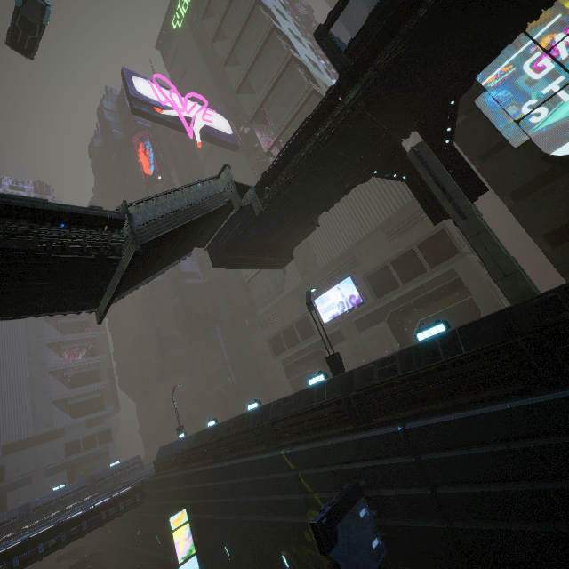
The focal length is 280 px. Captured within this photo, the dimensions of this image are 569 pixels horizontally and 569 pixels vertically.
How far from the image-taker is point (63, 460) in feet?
173

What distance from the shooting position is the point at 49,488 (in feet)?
164

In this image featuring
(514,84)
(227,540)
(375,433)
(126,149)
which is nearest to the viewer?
(375,433)

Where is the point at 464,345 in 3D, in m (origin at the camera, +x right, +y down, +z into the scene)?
(5.55, 1.88, 8.77)

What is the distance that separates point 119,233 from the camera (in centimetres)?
926

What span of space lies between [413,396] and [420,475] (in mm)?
2332

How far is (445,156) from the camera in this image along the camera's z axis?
1167 cm

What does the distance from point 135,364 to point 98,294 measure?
219 feet

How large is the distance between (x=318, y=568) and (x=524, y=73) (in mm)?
26039

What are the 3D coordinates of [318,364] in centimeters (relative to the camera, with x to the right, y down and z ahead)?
(371, 864, 3088)

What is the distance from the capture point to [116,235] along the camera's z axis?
9.04m

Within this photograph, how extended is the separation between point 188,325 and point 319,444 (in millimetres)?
36435

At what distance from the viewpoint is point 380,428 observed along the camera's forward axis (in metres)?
10.2

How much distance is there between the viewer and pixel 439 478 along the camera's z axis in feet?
28.4

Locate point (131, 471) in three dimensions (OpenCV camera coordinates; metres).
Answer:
(-20.32, 24.79, 37.69)

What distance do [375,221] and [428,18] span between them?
17.2 m

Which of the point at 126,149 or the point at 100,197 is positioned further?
the point at 100,197

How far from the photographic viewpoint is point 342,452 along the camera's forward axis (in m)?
11.1

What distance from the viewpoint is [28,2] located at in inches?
749

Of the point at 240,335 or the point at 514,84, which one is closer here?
the point at 514,84

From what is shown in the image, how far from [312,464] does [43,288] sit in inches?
478

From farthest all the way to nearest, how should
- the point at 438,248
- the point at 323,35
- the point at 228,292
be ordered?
1. the point at 228,292
2. the point at 438,248
3. the point at 323,35

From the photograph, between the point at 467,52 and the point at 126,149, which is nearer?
the point at 467,52
